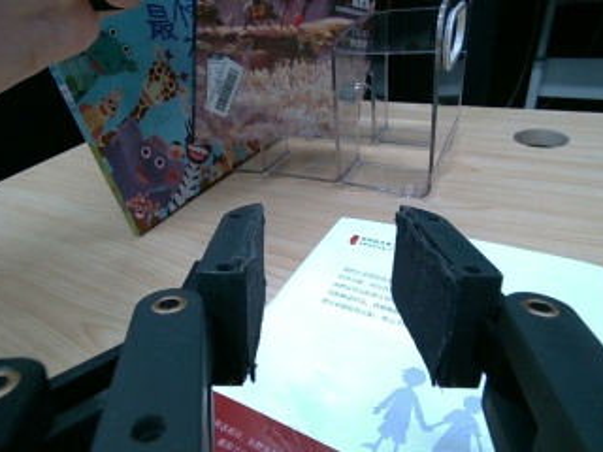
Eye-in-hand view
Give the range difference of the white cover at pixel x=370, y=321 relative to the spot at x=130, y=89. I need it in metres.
approx. -0.133 meters

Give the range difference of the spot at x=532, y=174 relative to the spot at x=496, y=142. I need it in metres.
approx. -0.060 meters

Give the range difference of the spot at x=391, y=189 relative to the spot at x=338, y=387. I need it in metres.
approx. 0.199 meters

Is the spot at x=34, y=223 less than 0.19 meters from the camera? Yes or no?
no

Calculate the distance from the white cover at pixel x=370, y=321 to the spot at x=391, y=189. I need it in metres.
approx. 0.194 meters

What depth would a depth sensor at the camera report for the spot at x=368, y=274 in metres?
approx. 0.214 meters

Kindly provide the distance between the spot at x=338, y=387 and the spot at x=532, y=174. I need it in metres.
approx. 0.293 meters

